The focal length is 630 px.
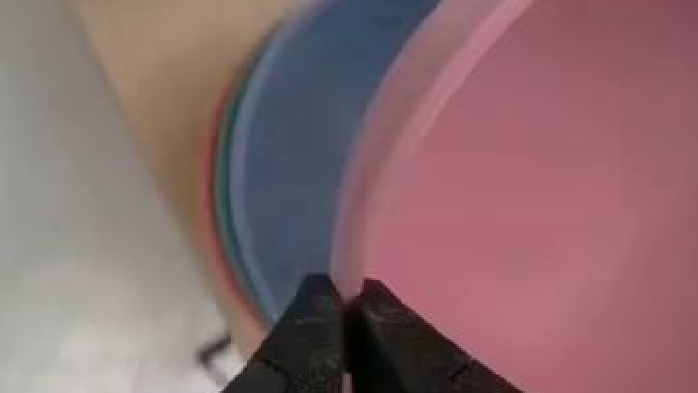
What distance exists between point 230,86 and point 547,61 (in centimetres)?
18.0

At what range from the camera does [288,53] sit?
23.0 cm

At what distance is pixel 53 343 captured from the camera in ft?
1.286

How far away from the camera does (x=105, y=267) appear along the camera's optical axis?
0.410 m

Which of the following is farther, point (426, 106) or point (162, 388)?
point (162, 388)

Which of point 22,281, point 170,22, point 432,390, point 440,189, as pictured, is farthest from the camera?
point 22,281

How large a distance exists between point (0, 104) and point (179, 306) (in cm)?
17.9

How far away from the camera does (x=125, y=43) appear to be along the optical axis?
26.7cm

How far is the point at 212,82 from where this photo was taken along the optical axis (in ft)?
0.933

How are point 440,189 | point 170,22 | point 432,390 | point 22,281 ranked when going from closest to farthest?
1. point 432,390
2. point 440,189
3. point 170,22
4. point 22,281

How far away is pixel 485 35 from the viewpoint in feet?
0.298

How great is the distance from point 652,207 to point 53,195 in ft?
1.163

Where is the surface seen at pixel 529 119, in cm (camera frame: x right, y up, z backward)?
(3.7, 1.6, -13.5)

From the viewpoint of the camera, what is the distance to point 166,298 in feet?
1.413

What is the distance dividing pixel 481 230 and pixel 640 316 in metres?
0.052

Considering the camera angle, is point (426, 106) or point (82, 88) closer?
point (426, 106)

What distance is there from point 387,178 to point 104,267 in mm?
362

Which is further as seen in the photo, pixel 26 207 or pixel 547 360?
pixel 26 207

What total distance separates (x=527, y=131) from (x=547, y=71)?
0.043ft

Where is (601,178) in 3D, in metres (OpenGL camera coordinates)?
(0.057, 0.004, -0.150)

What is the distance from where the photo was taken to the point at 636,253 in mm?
159

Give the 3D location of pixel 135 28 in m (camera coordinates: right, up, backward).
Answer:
(-0.094, 0.074, -0.269)

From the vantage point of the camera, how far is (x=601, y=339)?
0.160 meters
